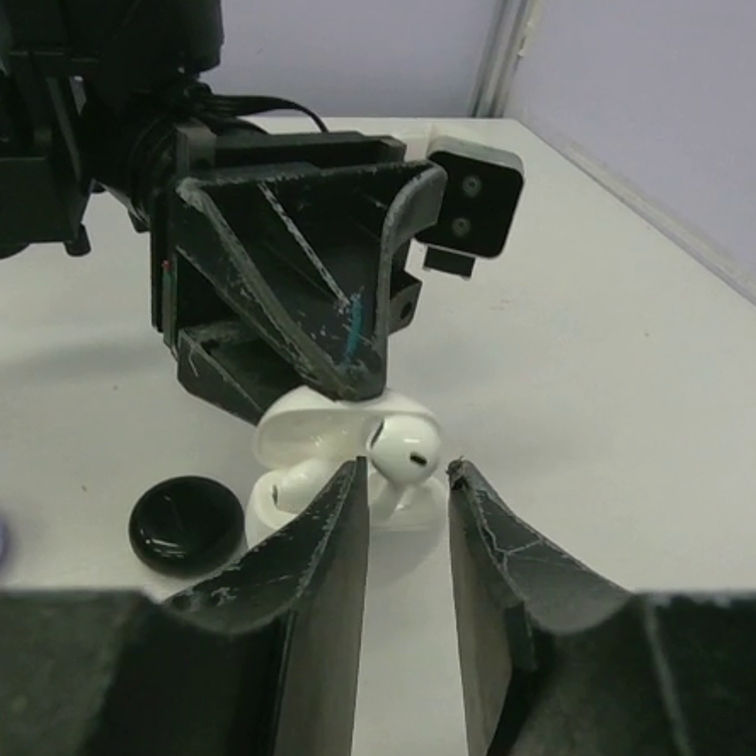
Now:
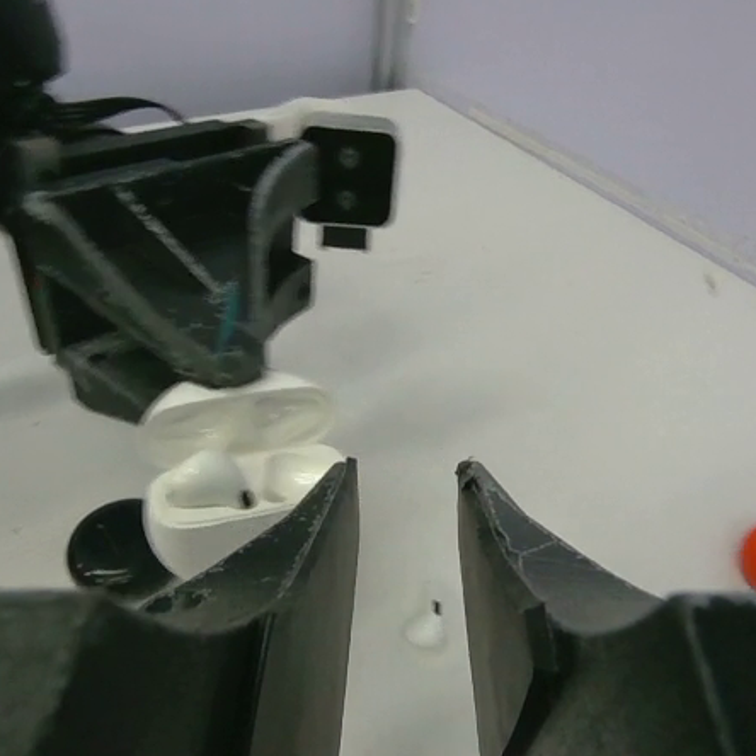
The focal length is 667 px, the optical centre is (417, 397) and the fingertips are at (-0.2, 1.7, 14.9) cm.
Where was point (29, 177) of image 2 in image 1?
[183, 163]
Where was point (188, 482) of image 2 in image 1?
[295, 487]
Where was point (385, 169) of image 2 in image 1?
[507, 204]
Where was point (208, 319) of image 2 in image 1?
[335, 328]
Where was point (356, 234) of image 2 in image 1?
[465, 261]
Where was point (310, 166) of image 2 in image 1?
[441, 190]
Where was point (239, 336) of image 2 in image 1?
[364, 351]
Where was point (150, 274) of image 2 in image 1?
[282, 274]
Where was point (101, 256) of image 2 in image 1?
[241, 250]
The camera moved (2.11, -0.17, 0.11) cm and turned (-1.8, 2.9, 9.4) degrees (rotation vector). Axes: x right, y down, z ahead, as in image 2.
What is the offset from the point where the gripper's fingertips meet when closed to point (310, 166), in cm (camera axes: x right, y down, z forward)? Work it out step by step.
In image 1: (441, 190)
Lens distortion: small
With the camera's turn undone = (441, 190) rotated by (1.8, -2.9, -9.4) degrees = (371, 168)
Disparity in x = 371 − 310 = 61 px
Pixels from centre = 371 − 417 = -46 px
Depth = (focal length × move right − pixels from centre × move ahead) / disparity = (667 × 2.11 − (-46) × 0.11) / 61 = (1407.37 − (-5.06)) / 61 = 1412.43 / 61 = 23.2 cm
Right of the camera = (x − centre x) × depth / focal length = (310 − 417) × 23.2 / 667 = -3.7 cm
Down from the camera = (y − centre y) × depth / focal length = (166 − 397) × 23.2 / 667 = -8.0 cm
Offset = (right, down, depth) − fingertips = (-3.7, -8.0, 23.2) − (-0.2, 1.7, 14.9) = (-3.5, -9.7, 8.3) cm
If I closed now, would that point be between the fingertips? no
